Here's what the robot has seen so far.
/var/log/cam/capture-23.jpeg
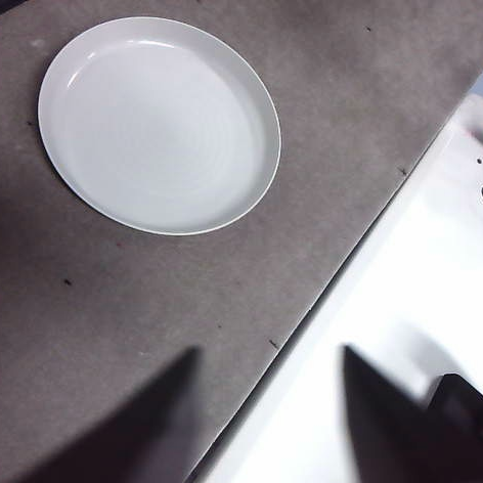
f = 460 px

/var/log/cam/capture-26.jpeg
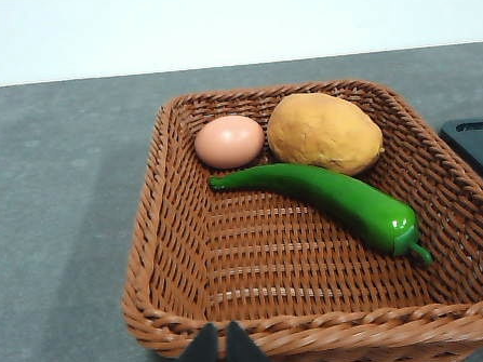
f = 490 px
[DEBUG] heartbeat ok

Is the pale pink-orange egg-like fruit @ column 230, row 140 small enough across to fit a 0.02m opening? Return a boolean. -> False
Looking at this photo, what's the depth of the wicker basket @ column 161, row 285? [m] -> Approx. 0.240m.
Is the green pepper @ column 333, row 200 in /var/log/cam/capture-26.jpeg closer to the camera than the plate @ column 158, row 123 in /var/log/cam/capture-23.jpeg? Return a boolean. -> True
